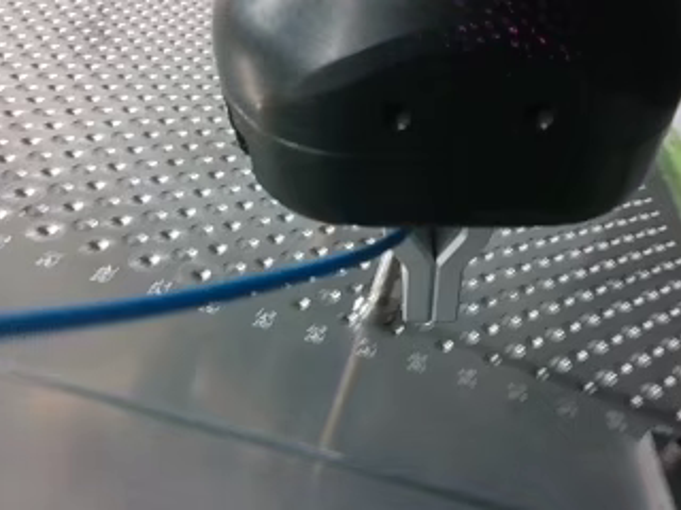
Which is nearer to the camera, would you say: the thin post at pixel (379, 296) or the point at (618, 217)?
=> The thin post at pixel (379, 296).
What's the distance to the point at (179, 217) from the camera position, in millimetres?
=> 286 millimetres.
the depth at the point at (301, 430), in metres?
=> 0.20 metres.
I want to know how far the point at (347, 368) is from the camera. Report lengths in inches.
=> 9 inches.
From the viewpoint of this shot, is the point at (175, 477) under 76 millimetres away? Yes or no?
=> No.
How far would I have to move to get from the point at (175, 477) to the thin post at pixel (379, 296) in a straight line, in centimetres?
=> 11 centimetres.
